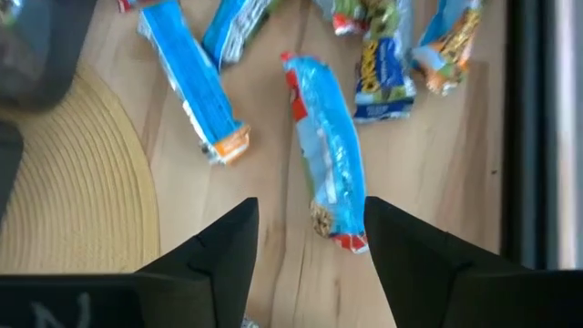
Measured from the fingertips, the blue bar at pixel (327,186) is 6.1cm away.
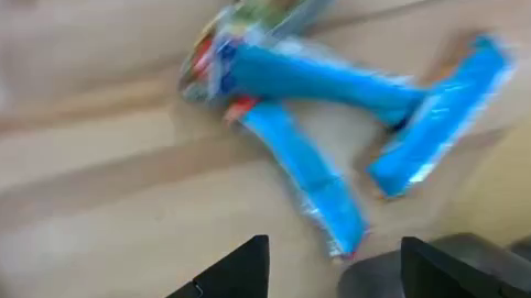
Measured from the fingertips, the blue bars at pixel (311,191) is 11.8cm away.
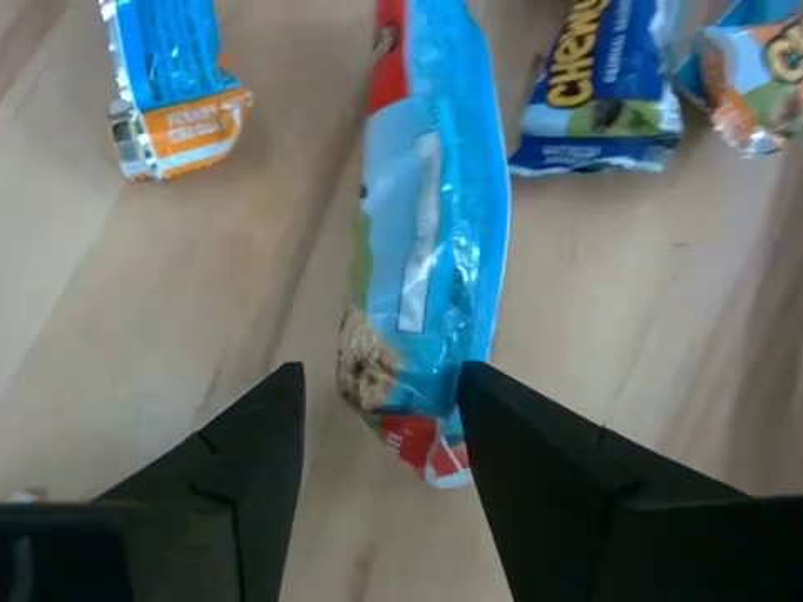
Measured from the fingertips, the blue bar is 3.0cm away.
